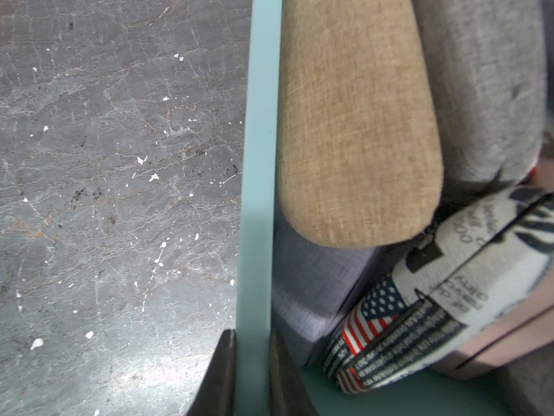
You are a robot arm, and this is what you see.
The estimated depth of the spot at (373, 220) from the camera is 8.1 cm.
The estimated depth of the teal tub at (259, 144) from the camera is 9.8 cm.
The estimated depth of the newsprint case at (438, 299) from the camera is 9.7 cm.
The estimated depth of the tan case at (358, 126) from the camera is 8.5 cm.
The estimated depth of the spot at (175, 126) from the camera is 26.4 cm.
